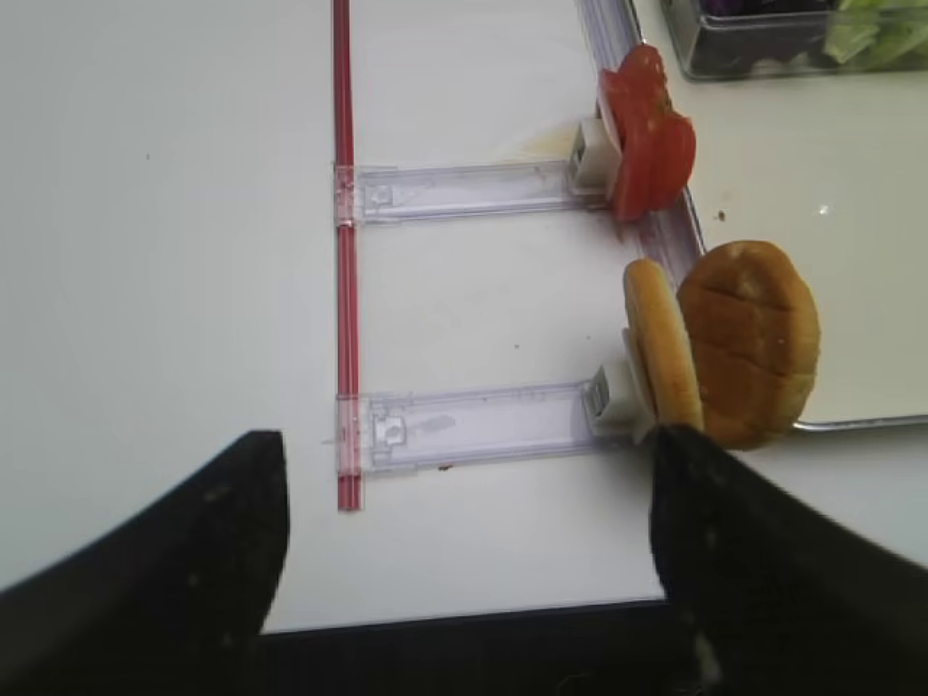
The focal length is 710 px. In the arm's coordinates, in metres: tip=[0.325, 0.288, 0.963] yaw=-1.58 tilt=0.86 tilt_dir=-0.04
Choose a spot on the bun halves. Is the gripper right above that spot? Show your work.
Bun halves: pixel (740, 341)
Spot straight below the gripper: (448, 607)
Gap right in the image ~ 0.117 m
Gap up in the image ~ 0.093 m
Image right, in the arm's axes = (cos(yaw), sin(yaw)) = (cos(-1.58), sin(-1.58)) = (-0.009, -1.000)
Image up, in the arm's axes = (-sin(yaw), cos(yaw)) = (1.000, -0.009)
Move = gap right * image right + gap up * image up = 0.117 * (-0.009, -1.000) + 0.093 * (1.000, -0.009) = (0.092, -0.118) m
Target = tip + move = (0.325, 0.288) + (0.092, -0.118) = (0.417, 0.170) m
Length of the move = sqrt(0.092**2 + (-0.118)**2) = 0.150 m
Lined up (within 0.02 m)? 0.150 >= 0.02, so no
